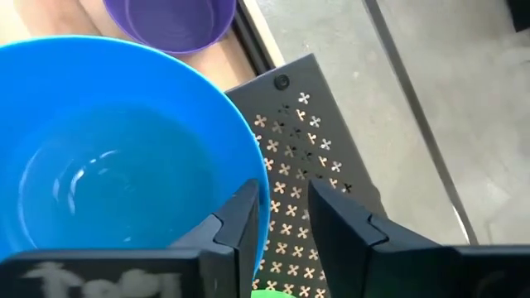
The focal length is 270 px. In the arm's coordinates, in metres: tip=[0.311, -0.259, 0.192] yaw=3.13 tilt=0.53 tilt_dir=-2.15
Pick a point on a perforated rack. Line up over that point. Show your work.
Perforated rack: pixel (310, 157)
Spot straight below the gripper: (256, 186)
Offset right in the image ≈ 0.035 m
Offset up in the image ≈ 0.017 m
Image right, in the arm's axes = (cos(yaw), sin(yaw)) = (cos(3.13), sin(3.13)) = (-1.000, 0.012)
Image up, in the arm's axes = (-sin(yaw), cos(yaw)) = (-0.012, -1.000)
Move = offset right × image right + offset up × image up = 0.035 × (-1.000, 0.012) + 0.017 × (-0.012, -1.000) = (-0.035, -0.017) m
Target = tip + move = (0.311, -0.259) + (-0.035, -0.017) = (0.276, -0.276) m
Distance to move = √((-0.035)² + (-0.017)²) = 0.039 m
Lined up to begin with (within 0.02 m)? 0.039 ≥ 0.02, so no
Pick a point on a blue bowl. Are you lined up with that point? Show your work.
Blue bowl: pixel (116, 157)
Spot straight below the gripper: (256, 186)
Offset right in the image ≈ -0.072 m
Offset up in the image ≈ 0.015 m
Image right, in the arm's axes = (cos(yaw), sin(yaw)) = (cos(3.13), sin(3.13)) = (-1.000, 0.012)
Image up, in the arm's axes = (-sin(yaw), cos(yaw)) = (-0.012, -1.000)
Move = offset right × image right + offset up × image up = -0.072 × (-1.000, 0.012) + 0.015 × (-0.012, -1.000) = (0.072, -0.016) m
Target = tip + move = (0.311, -0.259) + (0.072, -0.016) = (0.383, -0.275) m
Distance to move = √(0.072² + (-0.016)²) = 0.074 m
Lined up (within 0.02 m)? 0.074 ≥ 0.02, so no
